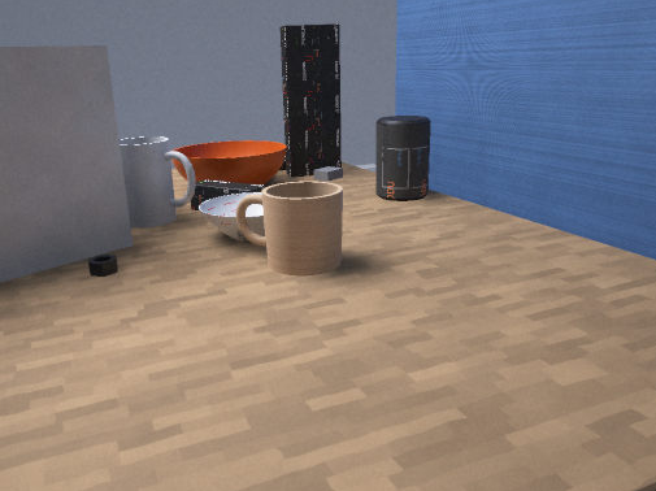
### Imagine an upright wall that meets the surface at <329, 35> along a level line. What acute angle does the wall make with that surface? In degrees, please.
0

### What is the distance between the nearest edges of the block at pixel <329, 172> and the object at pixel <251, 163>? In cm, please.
6.1

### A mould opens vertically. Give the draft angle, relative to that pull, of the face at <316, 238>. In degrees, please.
2

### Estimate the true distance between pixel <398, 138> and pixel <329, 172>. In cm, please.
19.3

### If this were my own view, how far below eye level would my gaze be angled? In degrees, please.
18

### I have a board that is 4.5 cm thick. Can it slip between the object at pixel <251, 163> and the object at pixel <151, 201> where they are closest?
Yes

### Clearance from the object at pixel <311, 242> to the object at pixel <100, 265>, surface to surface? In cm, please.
12.6

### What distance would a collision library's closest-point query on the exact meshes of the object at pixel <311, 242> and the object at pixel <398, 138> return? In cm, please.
23.1

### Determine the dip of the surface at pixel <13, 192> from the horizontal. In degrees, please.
90

